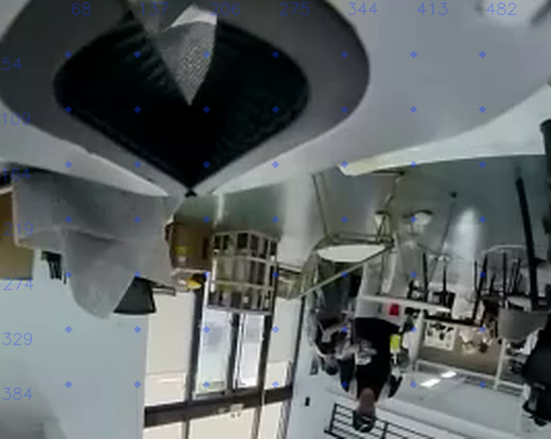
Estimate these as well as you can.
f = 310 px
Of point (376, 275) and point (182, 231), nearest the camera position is point (376, 275).
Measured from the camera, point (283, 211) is 2.61 m away.
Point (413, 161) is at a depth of 0.54 m.
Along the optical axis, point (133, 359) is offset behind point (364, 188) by 1.24 m.
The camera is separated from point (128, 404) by 3.04 m.
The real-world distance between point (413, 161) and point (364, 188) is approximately 1.48 m.
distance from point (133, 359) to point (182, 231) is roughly 1.71 m
